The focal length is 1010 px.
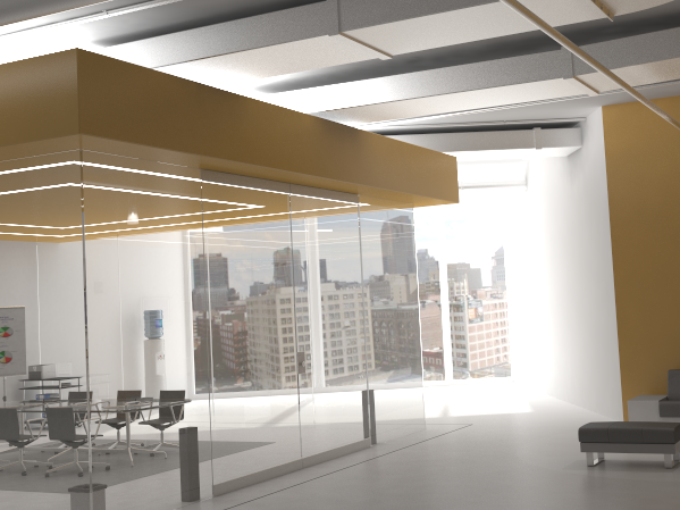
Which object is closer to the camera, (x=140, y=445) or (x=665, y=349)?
(x=140, y=445)

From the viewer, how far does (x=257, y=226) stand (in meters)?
11.1

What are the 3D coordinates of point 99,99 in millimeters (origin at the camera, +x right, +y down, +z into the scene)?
(-1968, -1274, 8268)

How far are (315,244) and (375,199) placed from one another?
180cm

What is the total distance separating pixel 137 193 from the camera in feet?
30.8

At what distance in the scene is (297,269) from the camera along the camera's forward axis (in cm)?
1181

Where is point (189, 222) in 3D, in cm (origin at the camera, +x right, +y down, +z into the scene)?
(-150, -33, 1002)

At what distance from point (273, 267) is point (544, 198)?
327 inches

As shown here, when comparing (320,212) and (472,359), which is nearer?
(320,212)

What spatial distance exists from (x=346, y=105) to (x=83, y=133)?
393 centimetres

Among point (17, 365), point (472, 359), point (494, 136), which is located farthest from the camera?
point (472, 359)

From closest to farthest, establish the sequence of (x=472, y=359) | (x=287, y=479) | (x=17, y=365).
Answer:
(x=17, y=365) < (x=287, y=479) < (x=472, y=359)

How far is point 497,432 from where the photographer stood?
13.8 metres

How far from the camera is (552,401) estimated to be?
57.5ft

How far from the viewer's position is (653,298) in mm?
13891

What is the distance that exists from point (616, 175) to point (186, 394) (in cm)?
738

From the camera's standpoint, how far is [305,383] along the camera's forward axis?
11.8 metres

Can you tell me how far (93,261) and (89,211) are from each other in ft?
1.43

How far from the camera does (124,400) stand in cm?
903

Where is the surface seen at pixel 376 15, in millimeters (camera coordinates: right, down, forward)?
(300, -1976, 8253)

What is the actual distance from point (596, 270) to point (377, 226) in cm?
365

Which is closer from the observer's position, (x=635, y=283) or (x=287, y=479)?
(x=287, y=479)

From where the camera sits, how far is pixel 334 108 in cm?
1139
